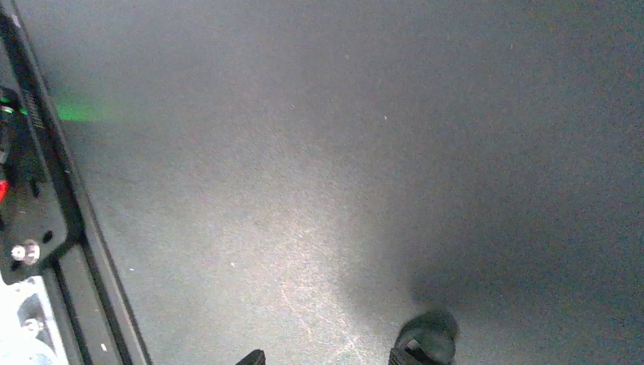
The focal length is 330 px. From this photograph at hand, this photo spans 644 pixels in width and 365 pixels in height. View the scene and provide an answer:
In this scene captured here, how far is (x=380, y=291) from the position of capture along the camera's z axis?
5.49 inches

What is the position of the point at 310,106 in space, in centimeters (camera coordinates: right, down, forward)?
(-0.3, -3.7, 15.7)

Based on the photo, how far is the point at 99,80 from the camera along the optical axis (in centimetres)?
21.1

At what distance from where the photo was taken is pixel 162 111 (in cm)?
19.0

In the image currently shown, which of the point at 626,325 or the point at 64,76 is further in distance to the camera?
the point at 64,76

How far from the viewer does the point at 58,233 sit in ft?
0.65

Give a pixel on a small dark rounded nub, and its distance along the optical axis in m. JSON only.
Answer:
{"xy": [427, 337], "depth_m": 0.129}

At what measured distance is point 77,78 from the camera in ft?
0.72

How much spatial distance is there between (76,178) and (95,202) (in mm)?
24

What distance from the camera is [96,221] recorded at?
0.20 meters

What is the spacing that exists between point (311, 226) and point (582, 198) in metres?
0.10

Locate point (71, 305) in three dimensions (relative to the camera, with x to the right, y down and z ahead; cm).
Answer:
(-15.3, 7.6, 20.2)

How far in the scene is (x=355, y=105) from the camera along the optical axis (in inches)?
5.88

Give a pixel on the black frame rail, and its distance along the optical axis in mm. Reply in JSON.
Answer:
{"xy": [72, 228], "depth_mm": 197}

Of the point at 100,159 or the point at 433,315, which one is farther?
the point at 100,159

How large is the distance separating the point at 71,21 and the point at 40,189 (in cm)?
11.8

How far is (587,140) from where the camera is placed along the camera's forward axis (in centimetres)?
11.7

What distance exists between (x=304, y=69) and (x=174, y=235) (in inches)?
4.44

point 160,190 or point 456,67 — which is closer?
point 456,67
